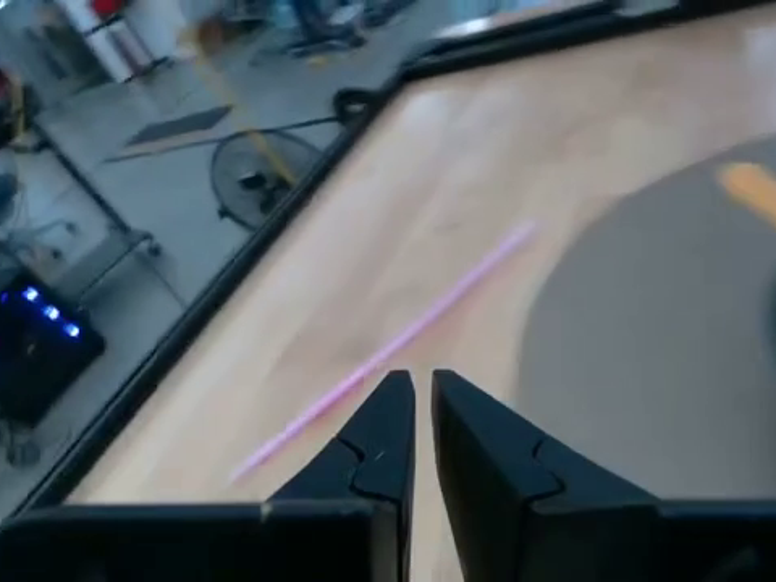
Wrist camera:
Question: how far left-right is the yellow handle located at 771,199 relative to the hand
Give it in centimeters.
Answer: right: 16.4 centimeters

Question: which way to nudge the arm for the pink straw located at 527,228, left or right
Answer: right

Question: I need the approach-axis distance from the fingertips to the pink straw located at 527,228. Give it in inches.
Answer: 11.9 inches

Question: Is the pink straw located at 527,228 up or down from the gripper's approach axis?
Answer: down

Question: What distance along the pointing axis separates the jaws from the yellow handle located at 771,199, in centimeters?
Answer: 12.9 centimeters

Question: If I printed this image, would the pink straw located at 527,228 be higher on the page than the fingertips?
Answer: yes

